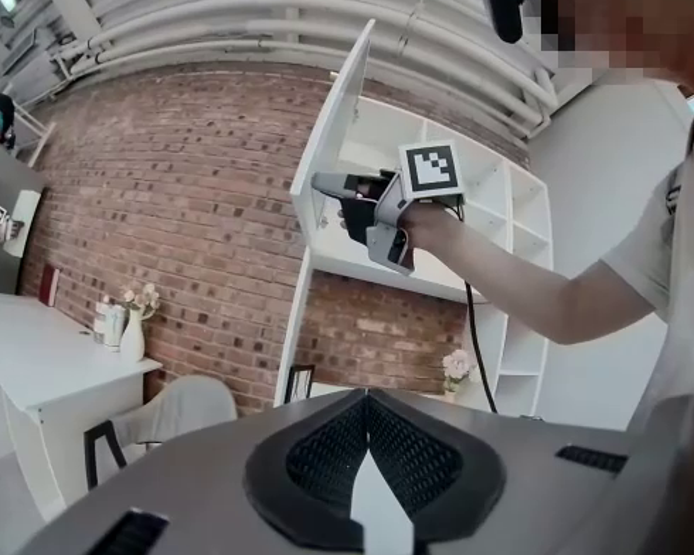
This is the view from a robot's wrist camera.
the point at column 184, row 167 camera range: 870mm
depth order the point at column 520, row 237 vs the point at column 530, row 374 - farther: the point at column 520, row 237
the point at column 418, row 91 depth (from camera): 1112mm
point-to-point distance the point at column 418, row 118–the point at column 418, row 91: 785mm
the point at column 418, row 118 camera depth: 682mm
